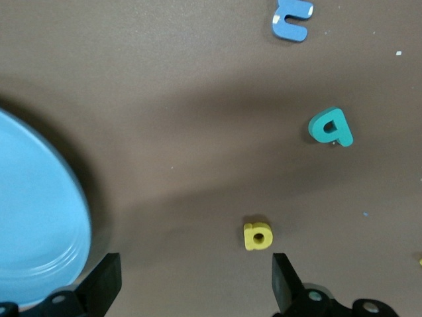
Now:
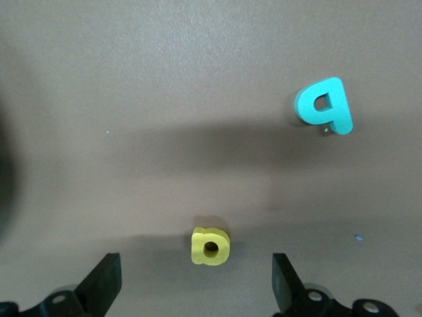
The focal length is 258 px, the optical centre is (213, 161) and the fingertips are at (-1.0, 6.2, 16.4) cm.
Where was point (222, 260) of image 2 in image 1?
[268, 244]
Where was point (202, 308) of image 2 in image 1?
[255, 279]
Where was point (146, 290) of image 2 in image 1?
[213, 272]
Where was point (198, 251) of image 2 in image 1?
[250, 241]
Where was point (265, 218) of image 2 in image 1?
[295, 210]
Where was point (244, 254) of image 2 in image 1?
[283, 238]
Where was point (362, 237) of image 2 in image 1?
[368, 213]
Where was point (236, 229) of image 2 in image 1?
[275, 221]
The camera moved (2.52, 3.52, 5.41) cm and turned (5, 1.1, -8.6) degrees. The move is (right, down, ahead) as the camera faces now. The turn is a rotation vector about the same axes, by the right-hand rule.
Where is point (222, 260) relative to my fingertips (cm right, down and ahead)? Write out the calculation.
In image 1: (268, 244)
Lens distortion: small
Without the rotation = (268, 244) rotated by (-5, -1.1, 8.6) degrees = (250, 276)
Shift in x = 250 - 222 = 28 px
Pixels from centre = 250 - 213 = 37 px
Depth = (focal length · move right - pixels from centre · move ahead) / shift = (258 · 2.52 - 37 · 5.41) / 28 = (650.16 - 200.17) / 28 = 449.99 / 28 = 16.1 cm
Right of the camera = (x - centre x) · depth / focal length = (222 - 213) · 16.1 / 258 = 0.6 cm
Down from the camera = (y - centre y) · depth / focal length = (260 - 161) · 16.1 / 258 = 6.2 cm
Offset = (right, down, depth) - fingertips = (0.6, 6.2, 16.1) - (-1.0, 6.2, 16.4) = (1.6, 0.0, -0.3) cm
Between the fingers? yes
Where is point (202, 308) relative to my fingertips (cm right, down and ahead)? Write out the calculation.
In image 1: (255, 279)
Lens distortion: small
Without the rotation = (255, 279) rotated by (-5, -1.1, 8.6) degrees = (231, 312)
Shift in x = 231 - 202 = 29 px
Pixels from centre = 231 - 213 = 18 px
Depth = (focal length · move right - pixels from centre · move ahead) / shift = (258 · 2.52 - 18 · 5.41) / 29 = (650.16 - 97.38) / 29 = 552.78 / 29 = 19.1 cm
Right of the camera = (x - centre x) · depth / focal length = (202 - 213) · 19.1 / 258 = -0.8 cm
Down from the camera = (y - centre y) · depth / focal length = (308 - 161) · 19.1 / 258 = 10.9 cm
Offset = (right, down, depth) - fingertips = (-0.8, 10.9, 19.1) - (-1.0, 6.2, 16.4) = (0.2, 4.7, 2.7) cm
Between the fingers? no
